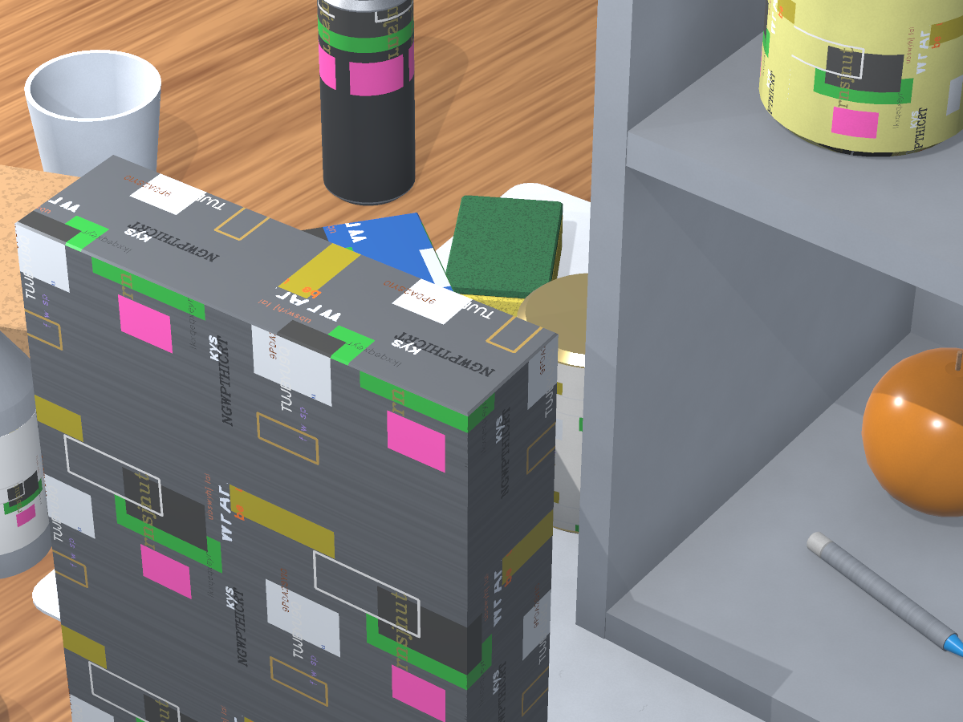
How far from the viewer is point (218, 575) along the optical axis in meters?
1.060

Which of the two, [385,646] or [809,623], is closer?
[385,646]

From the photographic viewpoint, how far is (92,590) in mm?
1115

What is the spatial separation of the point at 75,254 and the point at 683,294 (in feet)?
1.063

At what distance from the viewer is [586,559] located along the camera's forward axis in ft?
4.205

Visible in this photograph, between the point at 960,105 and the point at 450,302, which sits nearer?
the point at 450,302

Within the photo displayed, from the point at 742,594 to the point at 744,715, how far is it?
0.215 ft

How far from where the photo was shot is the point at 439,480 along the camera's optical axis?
0.957 metres

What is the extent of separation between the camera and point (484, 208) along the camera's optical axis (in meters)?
1.529

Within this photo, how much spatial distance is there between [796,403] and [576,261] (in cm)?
21.0

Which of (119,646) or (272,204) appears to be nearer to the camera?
(119,646)

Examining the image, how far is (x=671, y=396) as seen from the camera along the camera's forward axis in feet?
4.135

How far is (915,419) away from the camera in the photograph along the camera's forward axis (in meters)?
1.305

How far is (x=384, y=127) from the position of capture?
1.556 m

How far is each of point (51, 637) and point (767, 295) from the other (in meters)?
0.371

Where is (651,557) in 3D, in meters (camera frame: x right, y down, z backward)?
(0.080, 0.093, -1.310)

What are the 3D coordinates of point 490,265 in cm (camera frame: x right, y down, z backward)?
(0.5, -5.1, -148.6)

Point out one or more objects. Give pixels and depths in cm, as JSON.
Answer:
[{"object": "sponge", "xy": [505, 249], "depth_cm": 149.7}]
